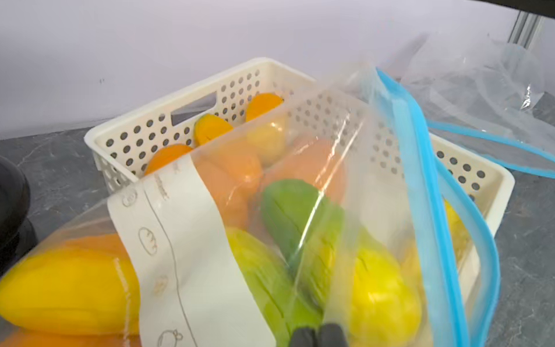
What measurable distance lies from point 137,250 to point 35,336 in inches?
3.17

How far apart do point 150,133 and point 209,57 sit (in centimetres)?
19.0

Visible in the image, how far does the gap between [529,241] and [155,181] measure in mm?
409

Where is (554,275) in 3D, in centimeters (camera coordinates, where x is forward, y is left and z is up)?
(39.5, -28.6, -9.7)

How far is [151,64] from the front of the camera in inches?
21.57

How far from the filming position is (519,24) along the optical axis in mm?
764

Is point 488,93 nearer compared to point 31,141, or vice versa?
point 31,141

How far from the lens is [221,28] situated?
0.554 m

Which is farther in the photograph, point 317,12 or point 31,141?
point 317,12

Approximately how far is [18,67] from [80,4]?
0.103 meters

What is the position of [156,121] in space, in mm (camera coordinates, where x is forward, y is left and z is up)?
(430, 127, 54)

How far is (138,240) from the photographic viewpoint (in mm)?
206

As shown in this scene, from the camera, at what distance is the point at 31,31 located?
1.551ft

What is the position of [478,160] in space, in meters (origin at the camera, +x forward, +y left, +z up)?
(0.396, -0.211, 0.013)

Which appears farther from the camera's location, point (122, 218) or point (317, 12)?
point (317, 12)

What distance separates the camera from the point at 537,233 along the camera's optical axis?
0.434 metres

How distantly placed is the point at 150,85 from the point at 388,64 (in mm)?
419

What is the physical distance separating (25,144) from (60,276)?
1.109 feet

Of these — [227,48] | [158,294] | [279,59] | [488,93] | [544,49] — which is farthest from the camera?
[544,49]

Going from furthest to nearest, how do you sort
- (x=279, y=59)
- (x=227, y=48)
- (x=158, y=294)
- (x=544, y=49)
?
1. (x=544, y=49)
2. (x=279, y=59)
3. (x=227, y=48)
4. (x=158, y=294)

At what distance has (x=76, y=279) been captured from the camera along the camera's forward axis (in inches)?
8.73

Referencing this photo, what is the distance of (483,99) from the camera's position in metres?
0.656

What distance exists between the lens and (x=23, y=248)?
0.320 metres
